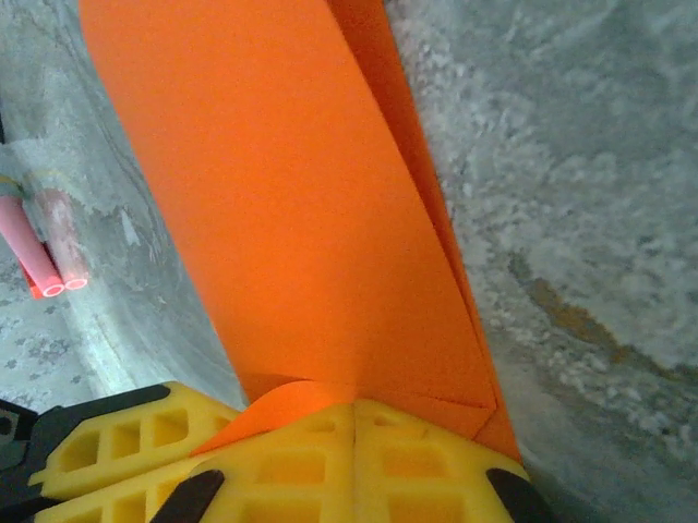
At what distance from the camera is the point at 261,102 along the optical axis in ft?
0.28

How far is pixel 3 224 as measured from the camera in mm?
487

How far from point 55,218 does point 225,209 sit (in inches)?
13.96

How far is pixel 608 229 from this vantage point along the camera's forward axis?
0.05 m

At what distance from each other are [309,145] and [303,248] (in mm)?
23

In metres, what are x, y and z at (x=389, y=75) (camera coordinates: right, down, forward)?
(0.006, -0.027, 0.062)

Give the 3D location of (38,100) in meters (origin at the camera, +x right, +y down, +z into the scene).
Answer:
(-0.198, -0.103, 0.268)

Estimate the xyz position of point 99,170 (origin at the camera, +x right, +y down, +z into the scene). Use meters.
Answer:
(-0.122, -0.045, 0.206)

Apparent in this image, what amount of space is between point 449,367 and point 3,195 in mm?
614

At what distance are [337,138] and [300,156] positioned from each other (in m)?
0.01

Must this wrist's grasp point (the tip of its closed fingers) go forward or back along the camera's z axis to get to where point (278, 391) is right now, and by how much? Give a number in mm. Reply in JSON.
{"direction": "forward", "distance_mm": 23}

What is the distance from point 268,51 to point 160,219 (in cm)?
10.0

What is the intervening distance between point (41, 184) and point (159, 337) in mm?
261

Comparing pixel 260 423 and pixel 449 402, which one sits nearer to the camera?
pixel 449 402

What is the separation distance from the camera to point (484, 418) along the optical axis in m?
0.07

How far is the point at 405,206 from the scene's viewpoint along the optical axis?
67 millimetres

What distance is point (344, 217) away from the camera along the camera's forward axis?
79mm

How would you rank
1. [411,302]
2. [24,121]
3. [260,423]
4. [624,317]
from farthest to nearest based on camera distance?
[24,121], [260,423], [411,302], [624,317]

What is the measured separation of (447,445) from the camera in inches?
2.78

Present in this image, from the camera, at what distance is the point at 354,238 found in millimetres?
78

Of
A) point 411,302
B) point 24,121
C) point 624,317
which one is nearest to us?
point 624,317

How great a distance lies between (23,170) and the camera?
447mm

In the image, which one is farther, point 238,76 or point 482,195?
point 238,76

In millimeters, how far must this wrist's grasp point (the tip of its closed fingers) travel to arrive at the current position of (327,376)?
13

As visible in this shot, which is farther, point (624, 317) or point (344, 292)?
point (344, 292)

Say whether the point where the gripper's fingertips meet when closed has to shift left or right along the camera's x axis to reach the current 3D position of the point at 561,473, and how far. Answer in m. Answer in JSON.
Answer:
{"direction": "right", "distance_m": 0.029}

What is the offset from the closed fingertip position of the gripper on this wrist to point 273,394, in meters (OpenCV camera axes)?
(-0.022, 0.001, 0.024)
